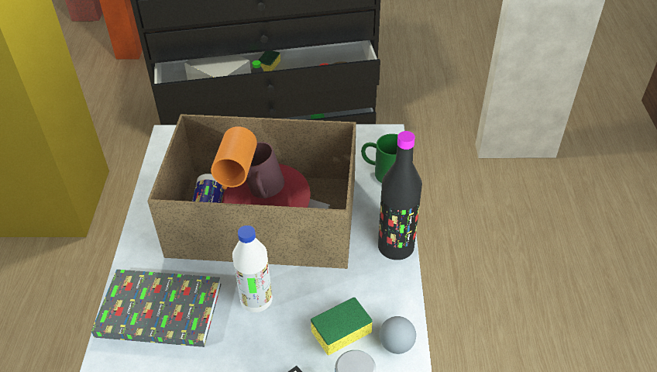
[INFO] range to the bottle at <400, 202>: 124 cm
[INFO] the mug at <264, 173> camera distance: 136 cm
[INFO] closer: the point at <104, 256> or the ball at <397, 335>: The ball at <397, 335>
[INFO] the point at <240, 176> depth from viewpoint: 131 cm
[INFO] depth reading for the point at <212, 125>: 145 cm
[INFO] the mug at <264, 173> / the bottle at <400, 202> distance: 30 cm
